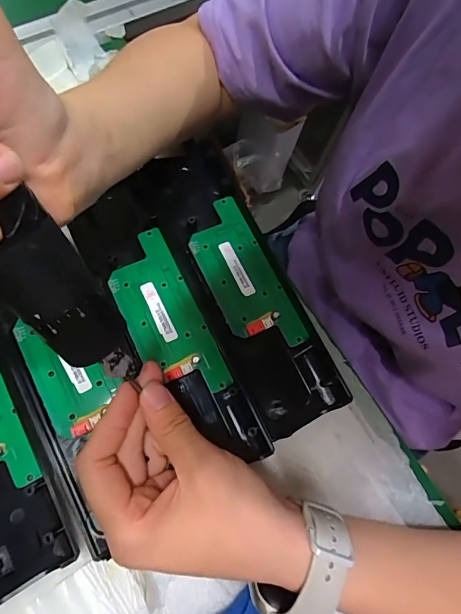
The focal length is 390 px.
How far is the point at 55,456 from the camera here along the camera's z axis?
26.8cm

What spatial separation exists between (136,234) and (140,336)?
0.274 ft

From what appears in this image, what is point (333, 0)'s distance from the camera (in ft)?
0.776

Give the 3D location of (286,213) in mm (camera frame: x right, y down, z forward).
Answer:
(180, -304, 1255)

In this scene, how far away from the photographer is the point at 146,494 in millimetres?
190

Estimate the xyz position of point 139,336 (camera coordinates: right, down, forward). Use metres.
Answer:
(-0.068, 0.022, 0.290)

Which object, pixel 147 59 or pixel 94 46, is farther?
pixel 94 46

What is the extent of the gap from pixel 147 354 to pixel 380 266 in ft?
0.634

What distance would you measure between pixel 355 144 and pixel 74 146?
7.99 inches

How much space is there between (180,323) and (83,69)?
0.878 ft

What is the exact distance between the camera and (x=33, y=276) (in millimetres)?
149

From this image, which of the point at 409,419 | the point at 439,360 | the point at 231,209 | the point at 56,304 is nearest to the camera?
the point at 56,304

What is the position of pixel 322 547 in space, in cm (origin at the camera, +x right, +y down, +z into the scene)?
(4.4, 11.6, 18.6)

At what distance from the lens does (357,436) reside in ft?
0.975

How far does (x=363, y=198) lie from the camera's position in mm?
286

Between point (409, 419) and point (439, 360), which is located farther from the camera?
point (409, 419)

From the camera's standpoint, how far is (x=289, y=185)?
1295 millimetres

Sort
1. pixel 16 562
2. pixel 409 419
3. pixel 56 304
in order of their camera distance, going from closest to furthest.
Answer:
pixel 56 304 → pixel 16 562 → pixel 409 419

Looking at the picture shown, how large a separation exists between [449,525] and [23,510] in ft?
0.994

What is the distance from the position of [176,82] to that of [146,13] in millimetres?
222

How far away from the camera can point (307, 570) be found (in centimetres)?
18.5

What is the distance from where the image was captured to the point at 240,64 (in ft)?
0.952

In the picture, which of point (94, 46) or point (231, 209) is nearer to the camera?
point (231, 209)
